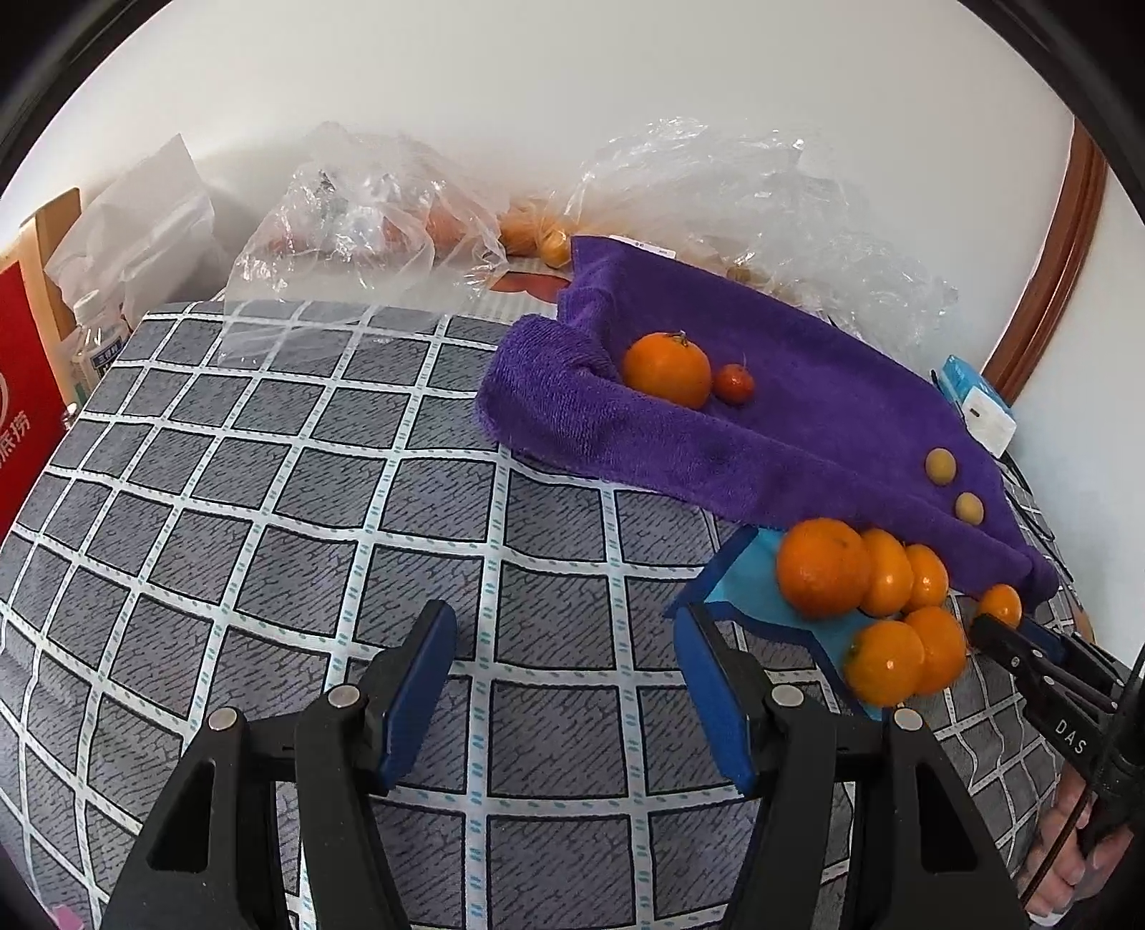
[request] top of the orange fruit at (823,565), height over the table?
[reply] The top of the orange fruit at (823,565) is 1.1 inches above the table.
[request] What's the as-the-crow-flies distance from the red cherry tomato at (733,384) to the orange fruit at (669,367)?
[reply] Between the red cherry tomato at (733,384) and the orange fruit at (669,367), the distance is 2.2 inches.
